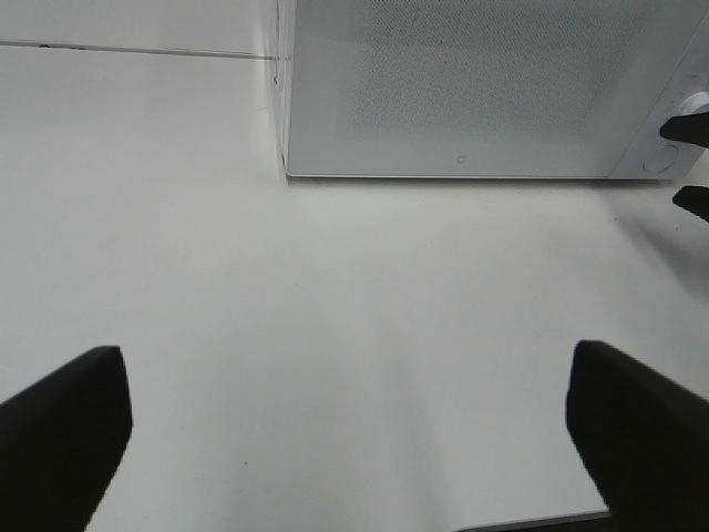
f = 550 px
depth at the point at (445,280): 46.7cm.
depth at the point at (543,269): 48.9cm.
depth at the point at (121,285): 42.9cm.
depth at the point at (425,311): 44.4cm.
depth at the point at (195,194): 50.6cm.
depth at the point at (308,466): 35.1cm.
